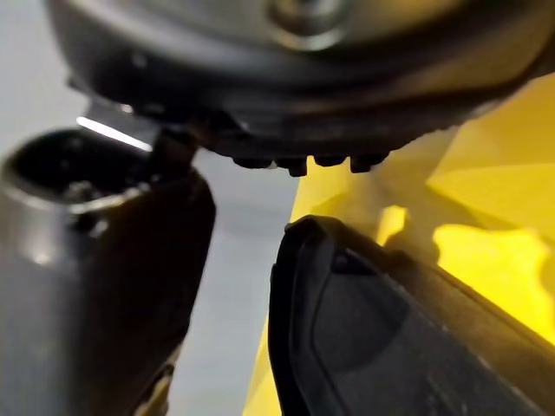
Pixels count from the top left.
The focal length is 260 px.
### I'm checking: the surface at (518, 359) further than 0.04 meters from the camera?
Yes

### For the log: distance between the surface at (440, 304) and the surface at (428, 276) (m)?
0.03 meters

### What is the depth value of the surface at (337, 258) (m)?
0.13 meters

